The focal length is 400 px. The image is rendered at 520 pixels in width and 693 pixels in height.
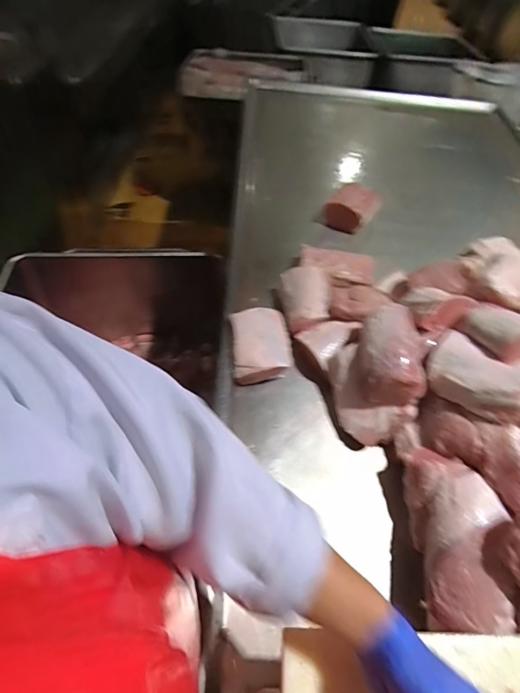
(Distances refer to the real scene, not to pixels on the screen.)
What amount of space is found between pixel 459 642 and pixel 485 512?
196 millimetres

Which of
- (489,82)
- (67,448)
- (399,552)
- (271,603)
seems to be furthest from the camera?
(489,82)

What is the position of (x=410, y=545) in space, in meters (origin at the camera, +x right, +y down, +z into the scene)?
(0.245, 0.325, 0.645)

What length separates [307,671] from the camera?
40.7 cm

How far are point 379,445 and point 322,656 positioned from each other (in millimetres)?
399

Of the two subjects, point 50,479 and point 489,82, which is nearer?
point 50,479

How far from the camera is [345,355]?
781 millimetres

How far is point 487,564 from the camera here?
0.530 meters

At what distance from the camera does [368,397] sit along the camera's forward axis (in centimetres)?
73.5

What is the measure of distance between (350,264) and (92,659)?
3.062 ft

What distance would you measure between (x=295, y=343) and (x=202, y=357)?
2.525 feet

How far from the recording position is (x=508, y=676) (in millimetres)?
420

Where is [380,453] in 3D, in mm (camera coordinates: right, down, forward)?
(228, 202, 746)

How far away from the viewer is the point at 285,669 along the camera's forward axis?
16.08 inches

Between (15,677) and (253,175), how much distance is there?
5.110 ft

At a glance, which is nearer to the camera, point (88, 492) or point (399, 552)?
point (88, 492)

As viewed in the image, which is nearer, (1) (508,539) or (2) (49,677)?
(2) (49,677)

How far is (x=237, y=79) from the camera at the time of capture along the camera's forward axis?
2113mm

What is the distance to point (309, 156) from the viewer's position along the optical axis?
1.607 m

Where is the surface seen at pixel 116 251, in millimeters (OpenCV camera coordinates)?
(-469, -309, 1290)

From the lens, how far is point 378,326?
2.497 feet

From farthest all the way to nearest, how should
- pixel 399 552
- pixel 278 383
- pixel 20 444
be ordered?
1. pixel 278 383
2. pixel 399 552
3. pixel 20 444

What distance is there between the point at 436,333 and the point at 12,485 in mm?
737
